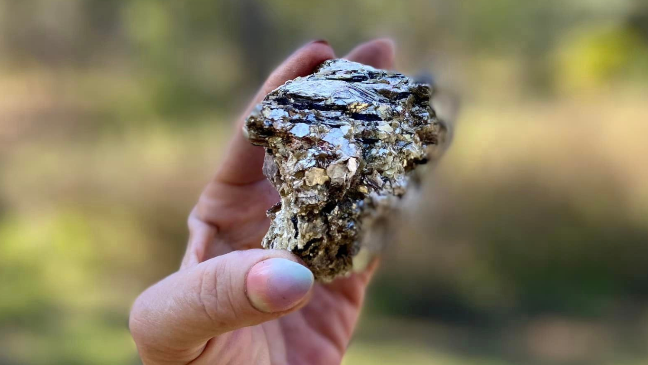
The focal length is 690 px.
Quick one: depth of the mineral specimen near 339,158? No need to be exact. Say it as you would aloud.
Seventeen centimetres.
please estimate depth for the surface at 252,181
No need to be exact. Say it as you would aloud.
Twenty-two centimetres.
What is the true 3D distance from the mineral specimen near 339,158 to the surface at 396,153? No need to be exact. Say it as you would aloud.
Two centimetres.
please estimate depth for the surface at 234,168
No need to be exact. Say it as you would aloud.
Twenty-two centimetres.
Please estimate how far the surface at 362,101 lies from the surface at 234,168. No need to be exact. Say it as you would aloud.
Six centimetres.
Range to the surface at 396,153? No need to be exact. Say it as you would aloud.
Eighteen centimetres.
